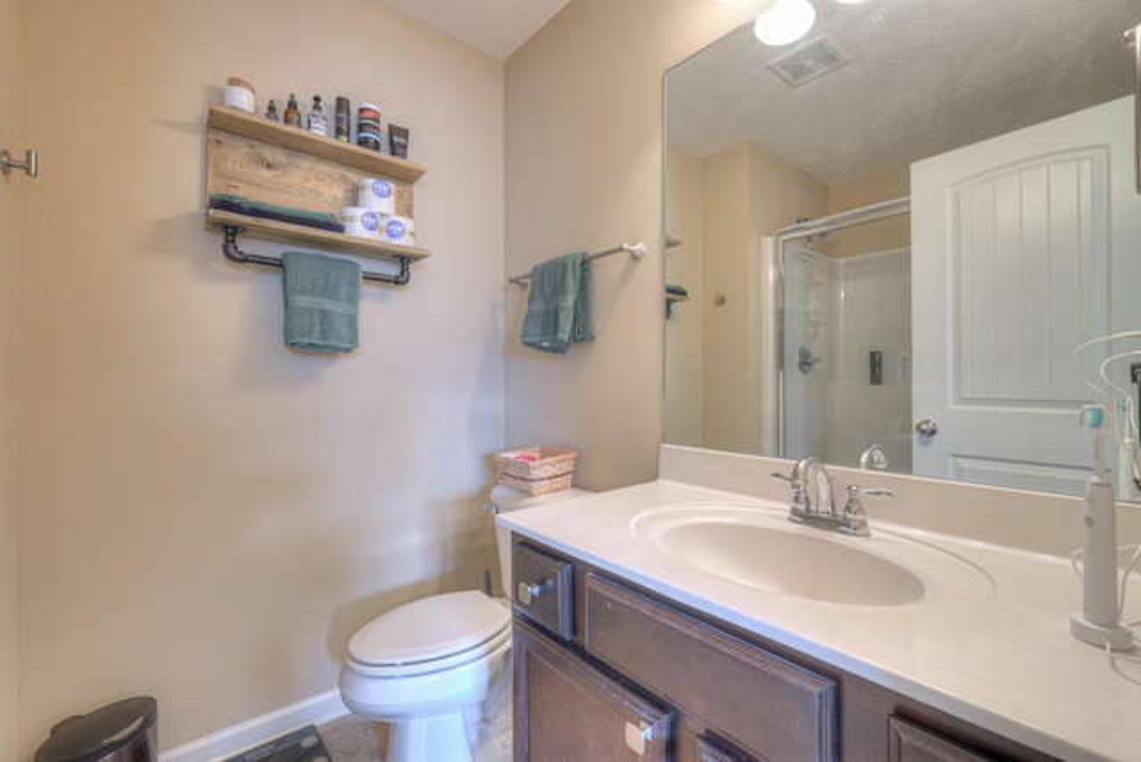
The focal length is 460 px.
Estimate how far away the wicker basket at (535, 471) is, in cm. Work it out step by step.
Opposite edges: (495, 475), (575, 465)
True span ≈ 26.5 cm
Apparent span = √((575 − 495)² + (475 − 465)²) = 81 px
Distance from the camera = focal length × true span ÷ apparent span = 460 × 26.5 ÷ 81 = 150.5 cm
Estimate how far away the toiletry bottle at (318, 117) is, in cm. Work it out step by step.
Opposite edges: (315, 95), (318, 135)
True span ≈ 12.5 cm
Apparent span = √((318 − 315)² + (135 − 95)²) = 40 px
Distance from the camera = focal length × true span ÷ apparent span = 460 × 12.5 ÷ 40 = 143.8 cm
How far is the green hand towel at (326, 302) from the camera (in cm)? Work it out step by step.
Opposite edges: (320, 253), (320, 351)
True span ≈ 30.2 cm
Apparent span = 351 − 253 = 98 px
Distance from the camera = focal length × true span ÷ apparent span = 460 × 30.2 ÷ 98 = 141.8 cm
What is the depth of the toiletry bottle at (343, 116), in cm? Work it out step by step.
Opposite edges: (342, 96), (342, 141)
True span ≈ 14.8 cm
Apparent span = 141 − 96 = 45 px
Distance from the camera = focal length × true span ÷ apparent span = 460 × 14.8 ÷ 45 = 151.3 cm
